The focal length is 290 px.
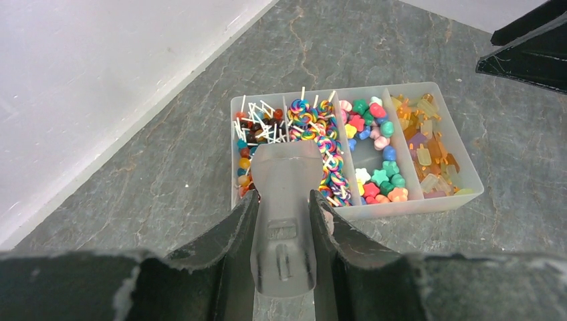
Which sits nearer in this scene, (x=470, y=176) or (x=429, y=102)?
(x=470, y=176)

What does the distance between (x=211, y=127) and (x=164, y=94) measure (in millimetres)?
107

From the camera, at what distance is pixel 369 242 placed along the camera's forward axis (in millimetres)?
84

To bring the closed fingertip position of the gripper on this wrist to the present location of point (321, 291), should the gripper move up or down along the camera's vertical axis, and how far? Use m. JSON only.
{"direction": "down", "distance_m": 0.019}

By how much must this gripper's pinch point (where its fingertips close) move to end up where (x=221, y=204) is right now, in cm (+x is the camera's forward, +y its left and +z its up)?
(23.2, 8.5, -3.8)

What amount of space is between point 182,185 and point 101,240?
117 millimetres

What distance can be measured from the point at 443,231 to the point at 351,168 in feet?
0.47

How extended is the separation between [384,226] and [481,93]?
29.0 cm

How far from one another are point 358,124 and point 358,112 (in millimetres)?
24

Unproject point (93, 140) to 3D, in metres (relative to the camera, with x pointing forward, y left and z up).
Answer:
(0.412, 0.279, 0.031)

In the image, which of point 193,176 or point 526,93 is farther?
point 526,93

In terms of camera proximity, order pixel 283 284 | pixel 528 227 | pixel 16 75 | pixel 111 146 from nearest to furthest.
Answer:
pixel 283 284 → pixel 16 75 → pixel 528 227 → pixel 111 146

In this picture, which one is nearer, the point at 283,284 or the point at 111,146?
the point at 283,284

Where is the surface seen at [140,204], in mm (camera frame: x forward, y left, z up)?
(382, 195, -57)

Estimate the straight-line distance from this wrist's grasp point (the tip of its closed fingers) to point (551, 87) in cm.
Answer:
25.8

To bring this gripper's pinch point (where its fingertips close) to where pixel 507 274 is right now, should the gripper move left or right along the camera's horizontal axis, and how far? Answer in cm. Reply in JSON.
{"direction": "right", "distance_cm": 2.7}

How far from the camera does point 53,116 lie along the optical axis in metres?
0.35

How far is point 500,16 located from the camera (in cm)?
53.0

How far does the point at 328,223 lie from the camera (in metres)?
0.10

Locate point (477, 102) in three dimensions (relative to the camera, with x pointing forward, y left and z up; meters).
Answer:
(0.459, -0.303, 0.094)

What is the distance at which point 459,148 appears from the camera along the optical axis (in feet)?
1.18

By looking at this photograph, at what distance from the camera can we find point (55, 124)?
35.8 centimetres

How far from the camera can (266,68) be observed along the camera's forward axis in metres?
0.49

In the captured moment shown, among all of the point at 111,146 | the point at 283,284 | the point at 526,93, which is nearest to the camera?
the point at 283,284

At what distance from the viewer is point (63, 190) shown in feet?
1.28

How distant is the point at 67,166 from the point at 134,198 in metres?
0.11

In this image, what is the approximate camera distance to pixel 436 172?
0.37m
